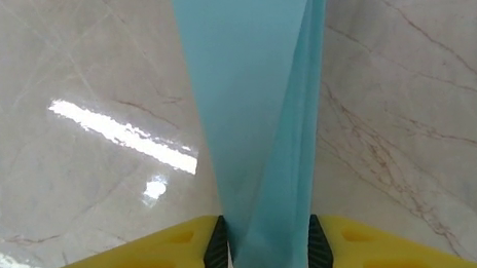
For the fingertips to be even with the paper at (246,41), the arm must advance 0.8in.
